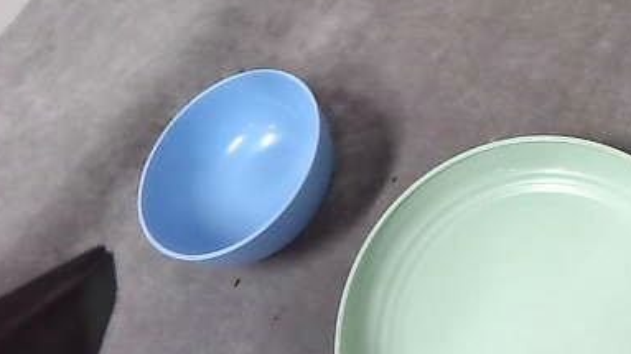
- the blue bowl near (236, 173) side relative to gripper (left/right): left
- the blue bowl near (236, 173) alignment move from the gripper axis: 107 millimetres left / 174 millimetres down
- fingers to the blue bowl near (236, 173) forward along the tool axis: 366 millimetres
